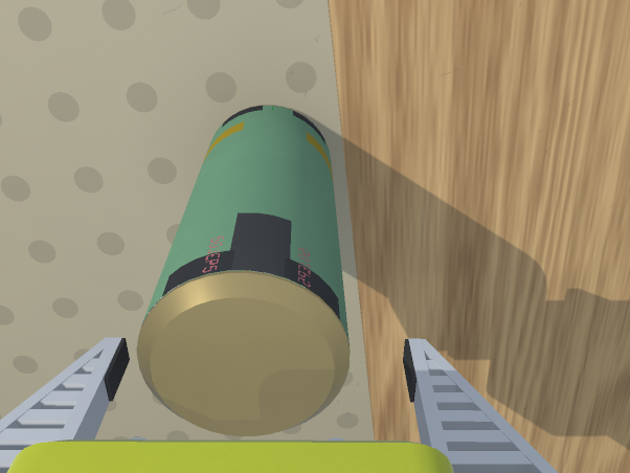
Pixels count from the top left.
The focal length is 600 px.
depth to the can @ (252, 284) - 13.6 centimeters
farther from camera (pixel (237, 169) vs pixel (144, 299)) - pixel (144, 299)
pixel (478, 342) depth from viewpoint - 31.6 centimeters
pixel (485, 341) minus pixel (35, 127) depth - 6.2 centimeters
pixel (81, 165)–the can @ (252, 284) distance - 15.9 centimeters
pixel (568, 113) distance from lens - 25.4 centimeters
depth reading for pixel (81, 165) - 26.2 centimeters
